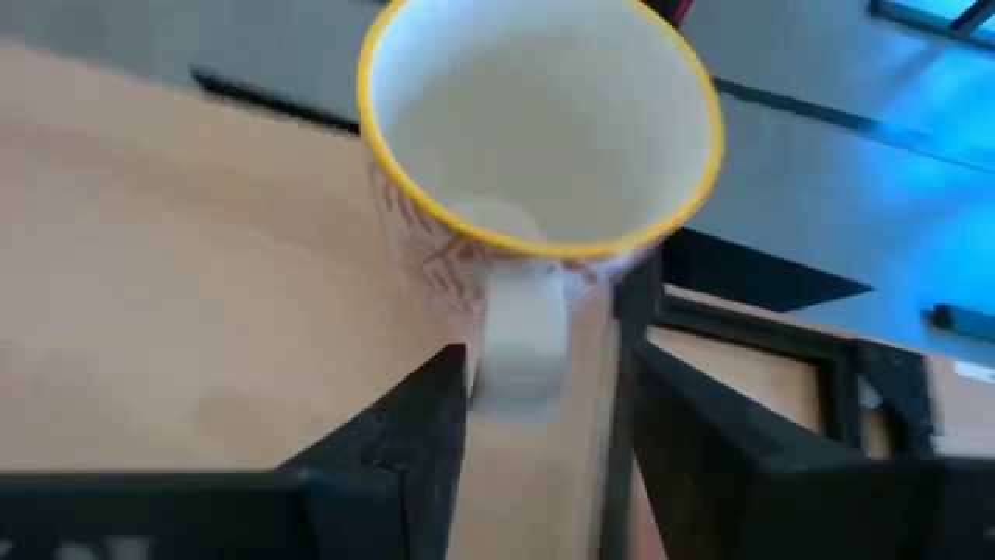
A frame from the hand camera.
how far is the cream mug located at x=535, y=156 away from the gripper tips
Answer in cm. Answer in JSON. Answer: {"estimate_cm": 7.3}
